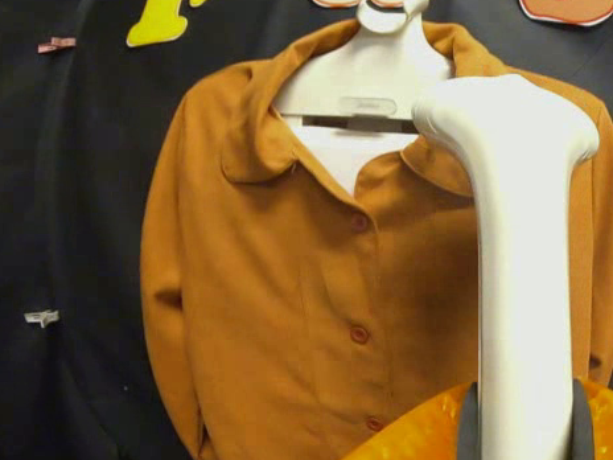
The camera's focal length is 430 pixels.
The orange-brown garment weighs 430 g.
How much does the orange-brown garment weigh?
The orange-brown garment weighs 430 g.
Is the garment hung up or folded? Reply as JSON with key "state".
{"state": "hung up"}
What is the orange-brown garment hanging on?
A white hanger
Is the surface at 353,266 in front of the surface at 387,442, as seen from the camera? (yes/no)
No
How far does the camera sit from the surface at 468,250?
29.6 cm
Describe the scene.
An orange-brown collared garment hangs in front of a dark cloth backdrop with small clips and colourful cutouts on it. In the foreground, a gripper holds a white device with a long handle and a wider head.
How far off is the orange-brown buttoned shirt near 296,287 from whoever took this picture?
34.6 cm
